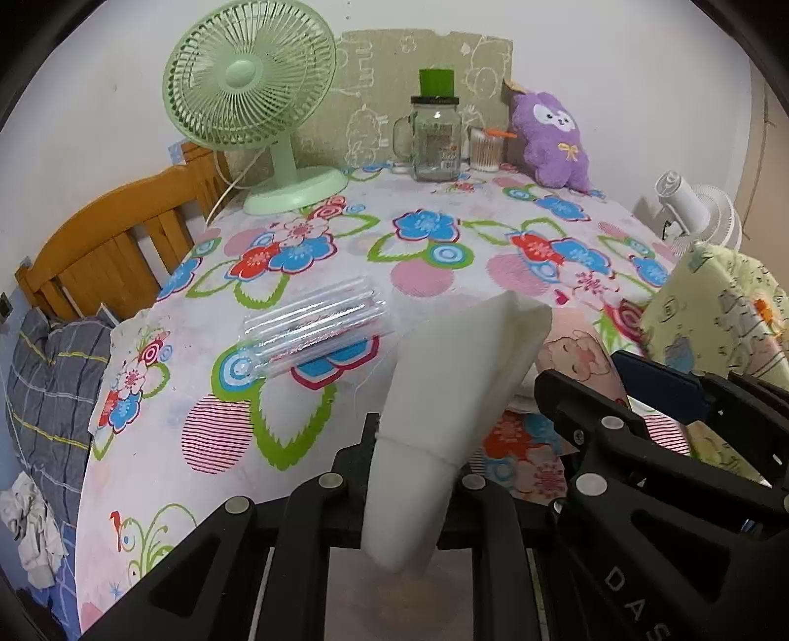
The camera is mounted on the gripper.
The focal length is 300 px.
To spot the purple plush rabbit near the beginning of an edge-to-edge sweep of the photo, should the sweep begin at the right or left edge?
A: right
B: left
-> A
If the purple plush rabbit is the target, which direction of camera turn would correct the aim, left or right?
A: left
B: right
-> B
